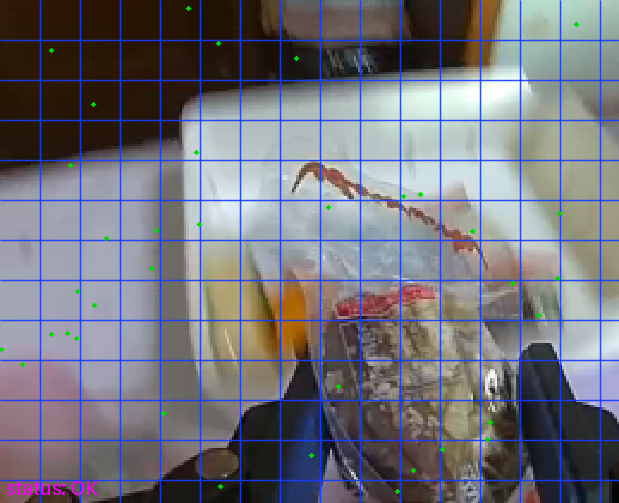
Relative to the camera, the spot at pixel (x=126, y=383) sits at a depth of 37.3 centimeters.
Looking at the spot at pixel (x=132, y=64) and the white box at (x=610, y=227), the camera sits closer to the white box at (x=610, y=227).
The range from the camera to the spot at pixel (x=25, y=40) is 137.0 centimeters.
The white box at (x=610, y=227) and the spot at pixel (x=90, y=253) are 41.8 centimeters apart.
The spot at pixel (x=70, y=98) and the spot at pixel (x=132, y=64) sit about 22.0 centimeters from each other.
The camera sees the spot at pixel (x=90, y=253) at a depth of 44.9 centimeters.
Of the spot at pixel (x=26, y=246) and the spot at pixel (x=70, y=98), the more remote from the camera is the spot at pixel (x=70, y=98).
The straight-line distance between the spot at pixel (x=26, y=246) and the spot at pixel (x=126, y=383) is 17.4 centimeters.
